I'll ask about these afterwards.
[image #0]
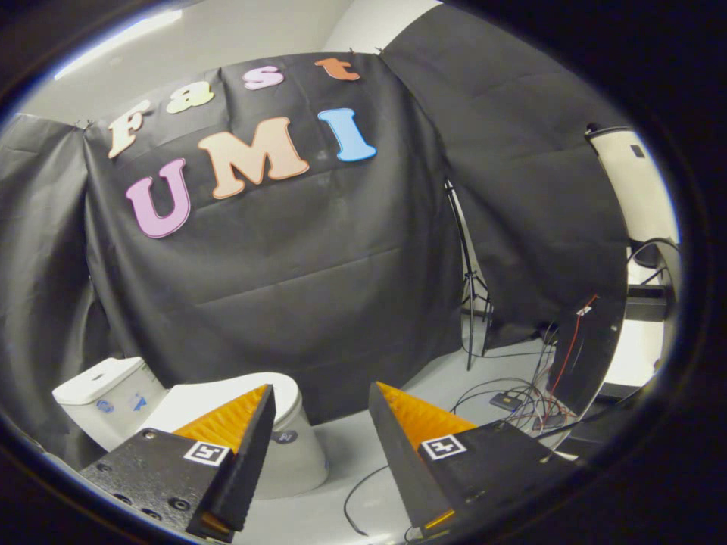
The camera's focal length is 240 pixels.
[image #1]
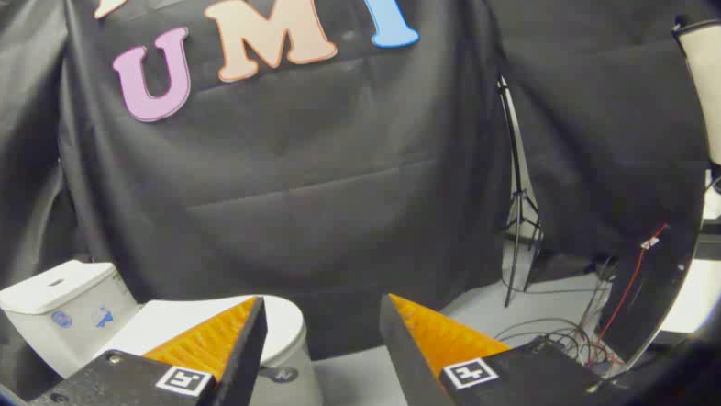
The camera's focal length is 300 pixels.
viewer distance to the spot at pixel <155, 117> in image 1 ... 62.7 centimetres
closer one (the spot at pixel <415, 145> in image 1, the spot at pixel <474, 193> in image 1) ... The spot at pixel <415, 145> in image 1
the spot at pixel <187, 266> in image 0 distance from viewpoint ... 63.3 centimetres
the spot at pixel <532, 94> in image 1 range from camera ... 71.8 centimetres
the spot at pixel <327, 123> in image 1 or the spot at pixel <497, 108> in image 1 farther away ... The spot at pixel <497, 108> in image 1
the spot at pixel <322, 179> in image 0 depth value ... 74.4 centimetres
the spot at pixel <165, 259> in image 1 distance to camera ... 70.8 centimetres
